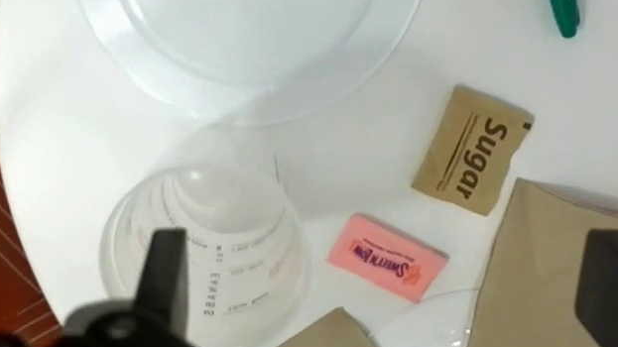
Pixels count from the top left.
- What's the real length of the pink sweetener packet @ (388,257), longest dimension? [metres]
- 0.062 m.
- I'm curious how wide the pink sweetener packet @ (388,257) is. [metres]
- 0.036 m.
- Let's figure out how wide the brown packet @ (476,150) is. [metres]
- 0.046 m.
